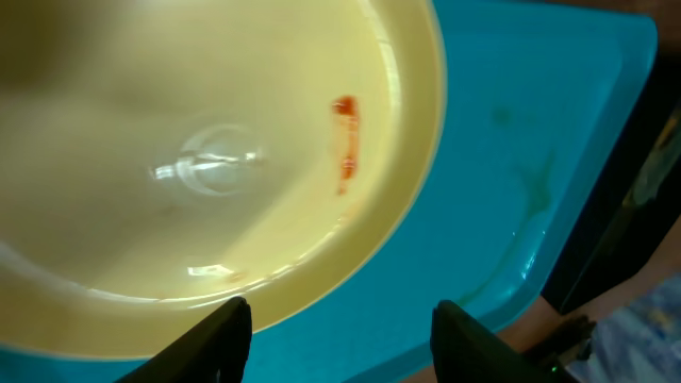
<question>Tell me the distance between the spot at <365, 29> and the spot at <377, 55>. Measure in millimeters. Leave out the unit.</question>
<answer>13</answer>
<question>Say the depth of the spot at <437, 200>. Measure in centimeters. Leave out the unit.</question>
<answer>23.3</answer>
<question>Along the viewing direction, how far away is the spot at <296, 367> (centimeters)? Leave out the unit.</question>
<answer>24.8</answer>
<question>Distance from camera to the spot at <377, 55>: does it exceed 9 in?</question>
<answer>no</answer>
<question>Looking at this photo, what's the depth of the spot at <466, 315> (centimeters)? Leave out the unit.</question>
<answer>8.1</answer>
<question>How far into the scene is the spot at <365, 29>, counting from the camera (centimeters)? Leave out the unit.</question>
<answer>13.5</answer>
